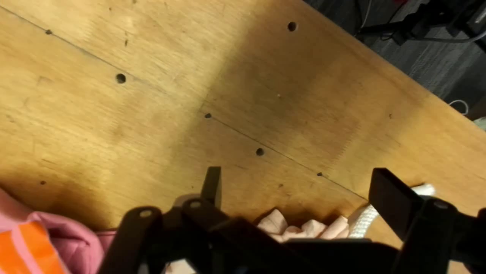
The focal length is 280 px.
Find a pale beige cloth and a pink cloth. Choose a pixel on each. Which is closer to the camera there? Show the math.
Pale beige cloth: at (314, 230), depth ≈ 31.9 cm
Pink cloth: at (81, 246), depth ≈ 27.0 cm
Depths: 27.0 < 31.9
Closer: pink cloth
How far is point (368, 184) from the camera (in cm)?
34.1
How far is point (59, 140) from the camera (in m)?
0.276
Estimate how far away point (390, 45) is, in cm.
127.0
